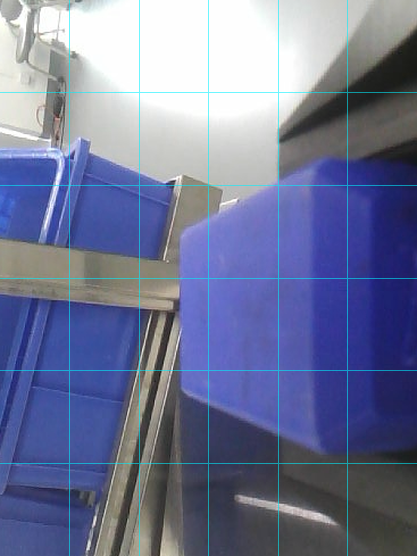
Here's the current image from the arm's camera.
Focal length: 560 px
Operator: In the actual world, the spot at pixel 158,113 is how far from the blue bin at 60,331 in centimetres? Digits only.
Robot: 235.2
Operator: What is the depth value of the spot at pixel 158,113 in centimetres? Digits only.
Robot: 289.2
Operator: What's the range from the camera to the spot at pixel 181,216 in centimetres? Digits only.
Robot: 77.5
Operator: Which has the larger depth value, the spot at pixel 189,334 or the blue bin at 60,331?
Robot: blue bin at 60,331
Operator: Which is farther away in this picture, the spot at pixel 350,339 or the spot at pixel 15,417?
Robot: spot at pixel 15,417
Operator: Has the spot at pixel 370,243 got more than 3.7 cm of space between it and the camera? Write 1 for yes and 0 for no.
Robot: 1
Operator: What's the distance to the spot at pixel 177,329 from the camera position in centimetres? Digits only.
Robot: 73.4
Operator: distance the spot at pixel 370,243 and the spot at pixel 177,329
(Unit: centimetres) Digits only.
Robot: 66.6
